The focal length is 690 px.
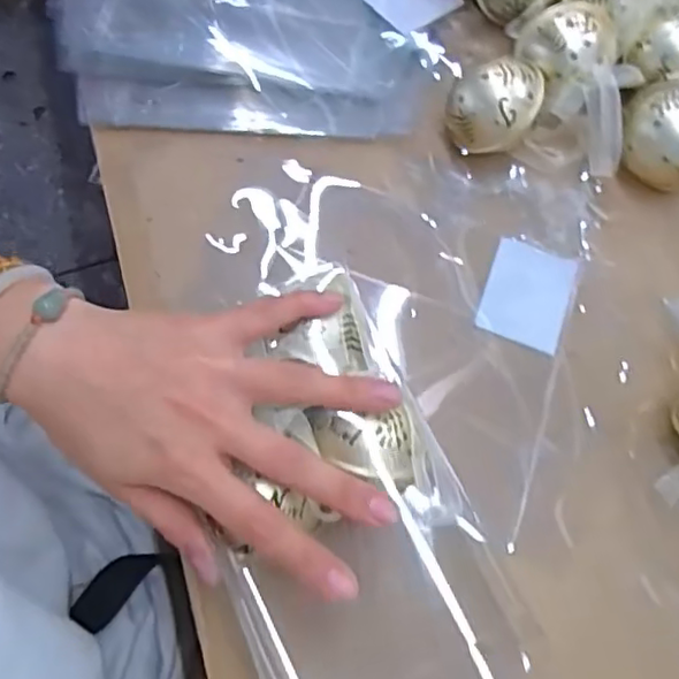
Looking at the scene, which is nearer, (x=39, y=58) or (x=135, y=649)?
(x=135, y=649)

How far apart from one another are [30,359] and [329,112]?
0.239 metres

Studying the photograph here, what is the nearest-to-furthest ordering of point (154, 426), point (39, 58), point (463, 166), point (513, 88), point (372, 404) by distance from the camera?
point (154, 426) → point (372, 404) → point (513, 88) → point (463, 166) → point (39, 58)

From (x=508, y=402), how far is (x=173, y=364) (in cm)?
18.4

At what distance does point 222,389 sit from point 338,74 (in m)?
0.227

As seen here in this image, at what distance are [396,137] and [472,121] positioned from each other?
5.2 centimetres

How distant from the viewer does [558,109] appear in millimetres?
396

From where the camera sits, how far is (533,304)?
1.303ft

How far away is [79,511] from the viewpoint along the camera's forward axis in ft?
1.533

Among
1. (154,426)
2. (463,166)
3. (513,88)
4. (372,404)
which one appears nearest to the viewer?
(154,426)

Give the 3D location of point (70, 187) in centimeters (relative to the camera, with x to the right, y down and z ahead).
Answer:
(-53.1, -30.2, 128.5)

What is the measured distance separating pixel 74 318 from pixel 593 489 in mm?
270

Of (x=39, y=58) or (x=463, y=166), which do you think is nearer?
(x=463, y=166)

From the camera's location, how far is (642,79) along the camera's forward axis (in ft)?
1.318

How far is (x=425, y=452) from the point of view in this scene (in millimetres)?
338

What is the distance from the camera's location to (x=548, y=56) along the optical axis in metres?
0.404

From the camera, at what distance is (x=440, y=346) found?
39.1 centimetres

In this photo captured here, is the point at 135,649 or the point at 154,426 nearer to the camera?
the point at 154,426

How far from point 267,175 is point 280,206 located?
0.077ft

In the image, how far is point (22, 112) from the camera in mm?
1335

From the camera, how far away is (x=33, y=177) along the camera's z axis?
4.268 feet

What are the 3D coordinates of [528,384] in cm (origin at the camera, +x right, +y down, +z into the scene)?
(9.9, 2.0, 39.4)

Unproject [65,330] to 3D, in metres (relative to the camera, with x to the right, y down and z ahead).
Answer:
(-0.122, -0.005, 0.300)
